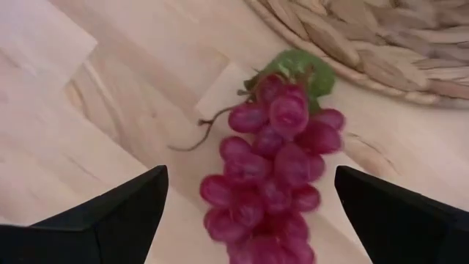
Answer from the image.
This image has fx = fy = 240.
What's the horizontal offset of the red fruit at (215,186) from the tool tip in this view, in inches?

Looks like 0.8 inches left.

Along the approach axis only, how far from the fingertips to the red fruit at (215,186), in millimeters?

Around 9 millimeters forward.

